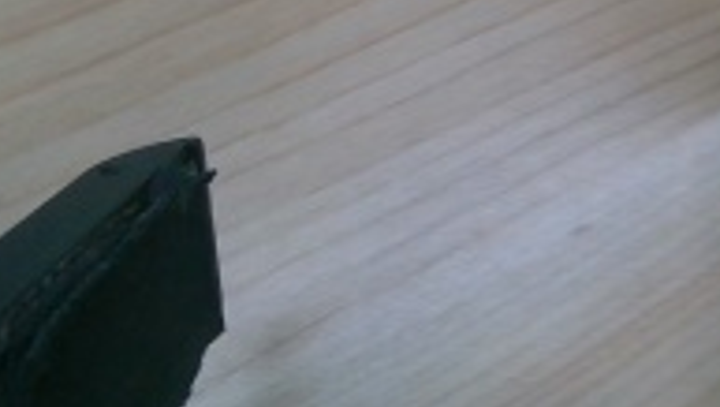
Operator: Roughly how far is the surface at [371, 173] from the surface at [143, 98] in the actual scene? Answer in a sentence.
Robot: The real-world distance between the surface at [371, 173] and the surface at [143, 98] is approximately 1.7 inches.
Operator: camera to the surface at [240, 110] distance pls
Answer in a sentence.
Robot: From the viewpoint of this photo, the surface at [240, 110] is 6.1 inches away.
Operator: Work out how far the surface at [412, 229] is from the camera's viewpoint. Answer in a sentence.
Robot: The photo places the surface at [412, 229] at a depth of 5.8 inches.
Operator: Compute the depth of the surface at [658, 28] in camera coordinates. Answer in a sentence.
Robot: Measured from the camera, the surface at [658, 28] is 6.3 inches away.
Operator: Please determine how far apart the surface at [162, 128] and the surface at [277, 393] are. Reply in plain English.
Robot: Straight-line distance, the surface at [162, 128] to the surface at [277, 393]: 2.1 inches.
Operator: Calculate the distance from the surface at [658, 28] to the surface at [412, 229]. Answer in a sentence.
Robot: From the surface at [658, 28] to the surface at [412, 229] it is 2.7 inches.
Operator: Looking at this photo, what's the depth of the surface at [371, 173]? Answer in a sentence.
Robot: The estimated depth of the surface at [371, 173] from the camera is 5.9 inches.
